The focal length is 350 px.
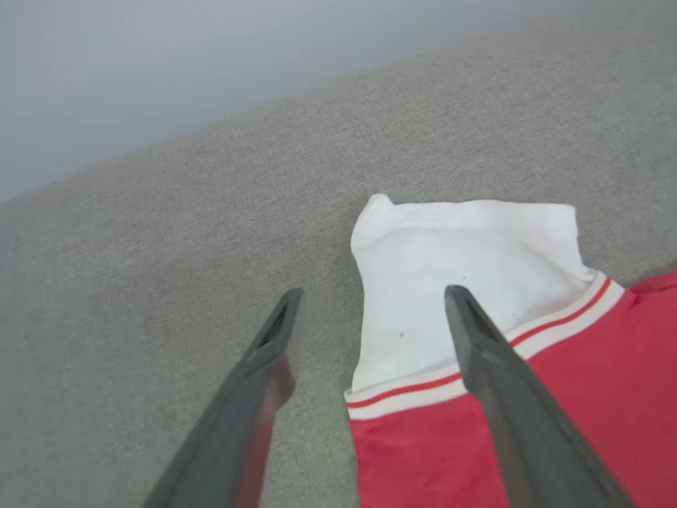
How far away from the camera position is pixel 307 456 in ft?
0.688

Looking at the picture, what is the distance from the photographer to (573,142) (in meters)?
0.250

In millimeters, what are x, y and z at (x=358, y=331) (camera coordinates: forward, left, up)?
(225, -13, -50)

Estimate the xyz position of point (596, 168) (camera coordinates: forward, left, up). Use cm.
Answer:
(24.3, -19.8, 6.6)

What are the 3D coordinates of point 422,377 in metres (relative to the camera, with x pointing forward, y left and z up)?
(0.202, -0.049, -0.073)

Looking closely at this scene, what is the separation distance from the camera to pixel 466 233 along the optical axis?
22.3cm

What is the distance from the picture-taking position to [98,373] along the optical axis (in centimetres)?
23.9

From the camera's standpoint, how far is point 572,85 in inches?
10.07

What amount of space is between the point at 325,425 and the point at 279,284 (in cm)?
9.3

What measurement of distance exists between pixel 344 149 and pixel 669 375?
26.7cm

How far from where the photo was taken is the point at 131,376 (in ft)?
0.774

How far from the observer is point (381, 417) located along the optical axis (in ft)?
0.653

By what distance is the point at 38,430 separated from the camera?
0.772ft

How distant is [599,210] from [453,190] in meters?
0.109

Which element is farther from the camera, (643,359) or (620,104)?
(620,104)

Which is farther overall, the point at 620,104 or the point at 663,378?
the point at 620,104

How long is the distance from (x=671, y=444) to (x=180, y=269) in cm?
33.1

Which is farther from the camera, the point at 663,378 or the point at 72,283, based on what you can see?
the point at 72,283

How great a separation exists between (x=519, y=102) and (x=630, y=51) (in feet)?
0.335

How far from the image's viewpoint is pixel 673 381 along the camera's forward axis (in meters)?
0.189

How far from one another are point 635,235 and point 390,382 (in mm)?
205
